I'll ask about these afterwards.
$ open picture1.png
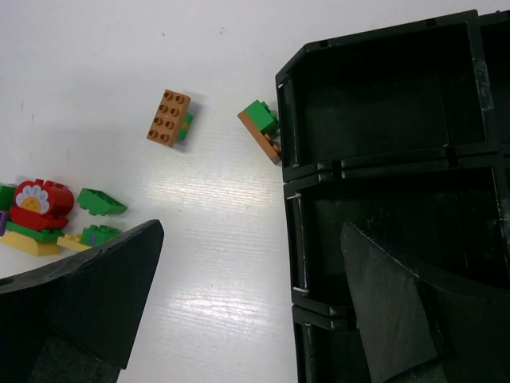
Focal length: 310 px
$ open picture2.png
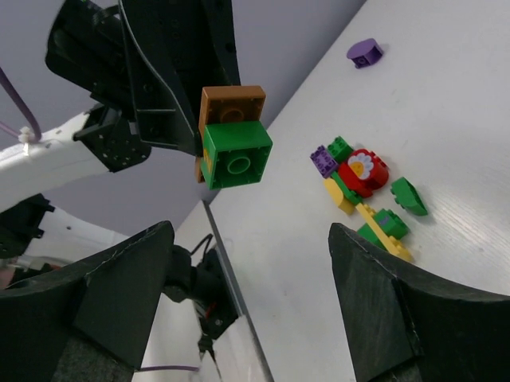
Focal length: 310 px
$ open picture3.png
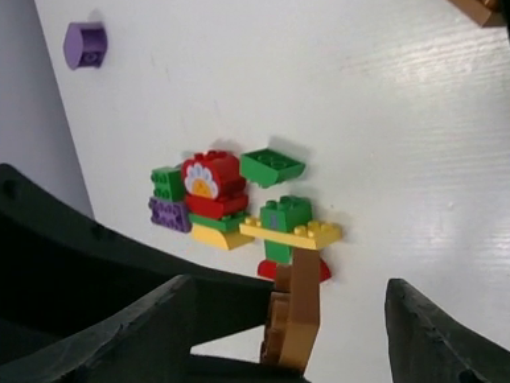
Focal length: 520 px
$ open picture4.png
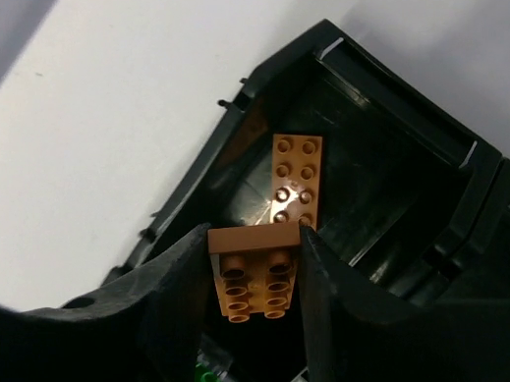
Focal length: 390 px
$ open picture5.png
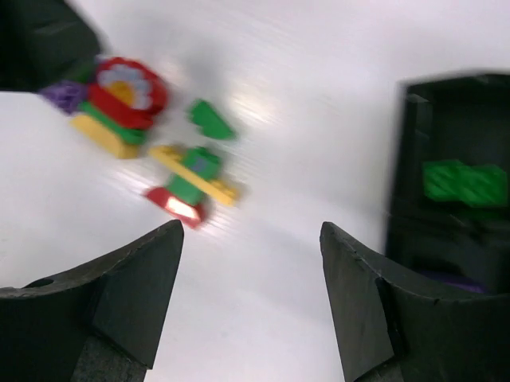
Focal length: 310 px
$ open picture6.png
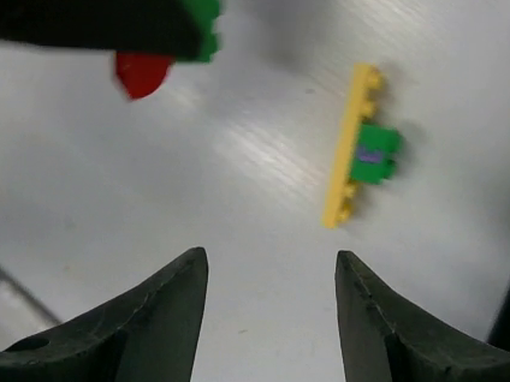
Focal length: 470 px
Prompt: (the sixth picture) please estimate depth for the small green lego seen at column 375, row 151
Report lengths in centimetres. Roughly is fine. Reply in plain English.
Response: About 26 centimeters from the camera.

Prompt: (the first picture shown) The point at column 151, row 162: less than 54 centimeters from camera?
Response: yep

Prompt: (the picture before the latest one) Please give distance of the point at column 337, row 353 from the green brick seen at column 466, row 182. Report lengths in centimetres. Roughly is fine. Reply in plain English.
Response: Just about 22 centimeters.

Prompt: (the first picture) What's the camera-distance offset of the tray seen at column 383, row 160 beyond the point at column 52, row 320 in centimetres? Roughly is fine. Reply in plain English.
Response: It's 18 centimeters deeper.

